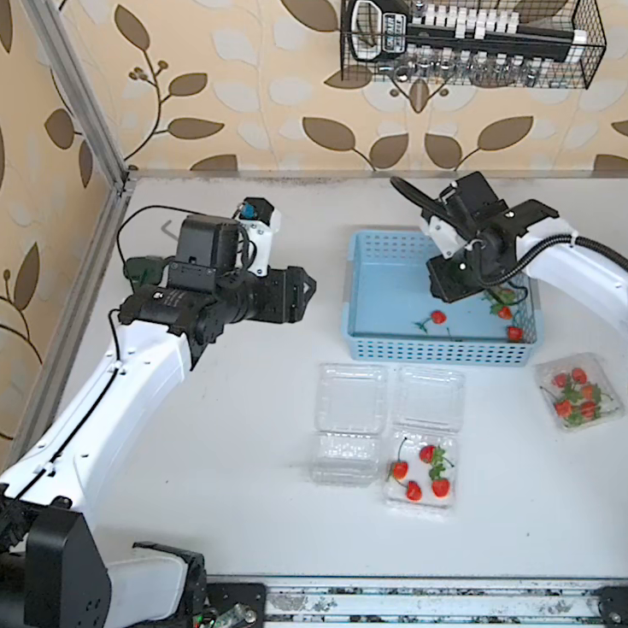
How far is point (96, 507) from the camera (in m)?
0.453
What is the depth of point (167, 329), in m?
0.562
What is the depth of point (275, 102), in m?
1.149
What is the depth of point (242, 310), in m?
0.702
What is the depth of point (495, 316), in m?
1.025
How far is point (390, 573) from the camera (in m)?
0.792
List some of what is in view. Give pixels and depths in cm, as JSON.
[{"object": "packed red strawberries cluster", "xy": [579, 403], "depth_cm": 92.5}, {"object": "black socket set holder", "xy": [438, 43], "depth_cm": 86.7}]
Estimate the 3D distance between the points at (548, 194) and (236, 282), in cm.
76.7
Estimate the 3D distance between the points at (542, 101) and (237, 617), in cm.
93.2
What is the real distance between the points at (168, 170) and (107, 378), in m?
0.836
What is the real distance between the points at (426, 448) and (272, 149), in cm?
65.3
